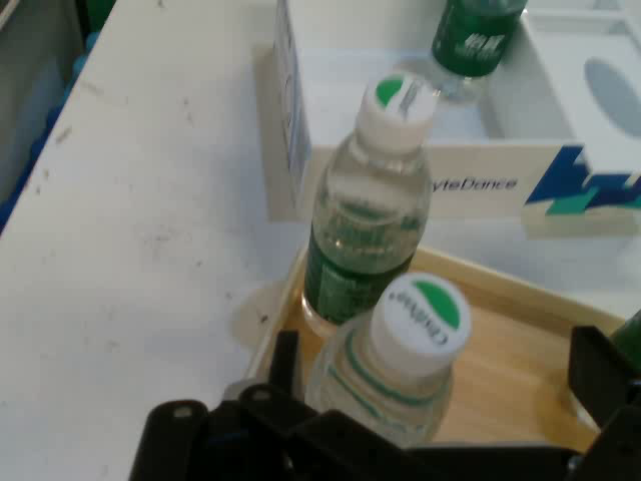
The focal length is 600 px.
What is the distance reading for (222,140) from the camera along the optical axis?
0.495 metres

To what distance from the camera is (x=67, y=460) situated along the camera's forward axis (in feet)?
1.116

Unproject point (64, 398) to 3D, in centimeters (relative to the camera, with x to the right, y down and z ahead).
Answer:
(-15.0, 9.3, 35.9)

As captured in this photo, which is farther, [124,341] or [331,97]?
[331,97]

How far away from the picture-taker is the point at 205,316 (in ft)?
1.315

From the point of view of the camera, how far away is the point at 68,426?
1.150 ft

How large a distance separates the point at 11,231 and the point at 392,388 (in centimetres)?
32.0

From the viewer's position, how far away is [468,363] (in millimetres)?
401

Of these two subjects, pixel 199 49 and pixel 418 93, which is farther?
pixel 199 49

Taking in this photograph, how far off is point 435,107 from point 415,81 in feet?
0.051

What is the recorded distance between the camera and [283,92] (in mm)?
509

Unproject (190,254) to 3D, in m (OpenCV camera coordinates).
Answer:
(-0.092, 0.010, 0.428)

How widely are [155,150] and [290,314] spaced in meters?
0.182

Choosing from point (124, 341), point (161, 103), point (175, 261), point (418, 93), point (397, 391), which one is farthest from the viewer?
point (161, 103)

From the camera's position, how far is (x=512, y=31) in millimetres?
493

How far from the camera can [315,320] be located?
14.93 inches

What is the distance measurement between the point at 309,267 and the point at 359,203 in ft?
0.260

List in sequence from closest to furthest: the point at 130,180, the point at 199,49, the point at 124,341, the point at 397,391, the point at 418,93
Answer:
the point at 397,391, the point at 418,93, the point at 124,341, the point at 130,180, the point at 199,49

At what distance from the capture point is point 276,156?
0.493 metres

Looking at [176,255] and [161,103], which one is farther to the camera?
[161,103]

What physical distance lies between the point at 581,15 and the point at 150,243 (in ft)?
1.311

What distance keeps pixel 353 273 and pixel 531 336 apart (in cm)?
16.9

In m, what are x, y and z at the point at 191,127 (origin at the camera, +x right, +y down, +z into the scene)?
(-0.106, -0.092, 0.499)
